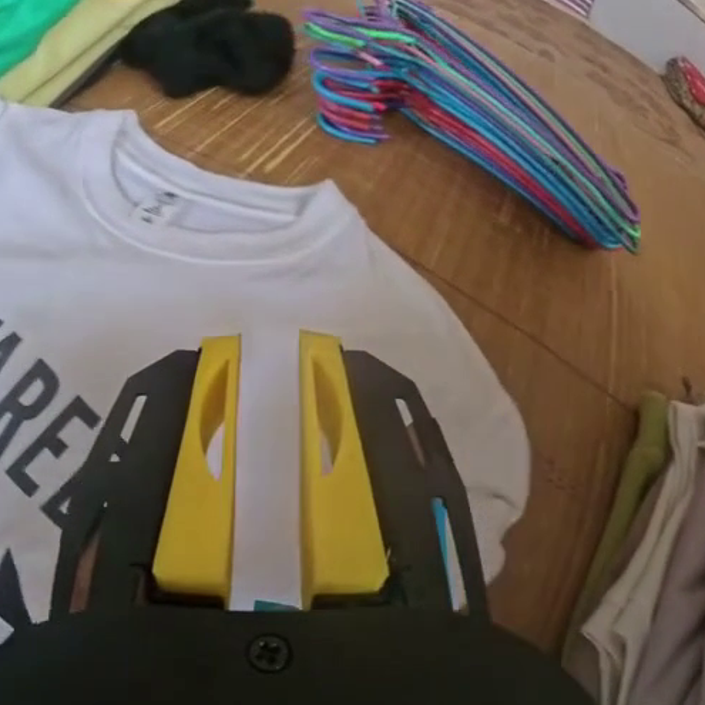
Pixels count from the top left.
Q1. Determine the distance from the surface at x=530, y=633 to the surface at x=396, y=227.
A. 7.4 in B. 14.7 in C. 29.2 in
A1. B. 14.7 in

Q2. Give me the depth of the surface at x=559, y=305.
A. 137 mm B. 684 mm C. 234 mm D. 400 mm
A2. D. 400 mm

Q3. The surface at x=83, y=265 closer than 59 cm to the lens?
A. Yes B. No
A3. A. Yes

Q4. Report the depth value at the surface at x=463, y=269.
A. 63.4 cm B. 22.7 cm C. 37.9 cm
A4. C. 37.9 cm

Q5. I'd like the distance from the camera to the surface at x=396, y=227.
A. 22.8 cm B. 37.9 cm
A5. B. 37.9 cm

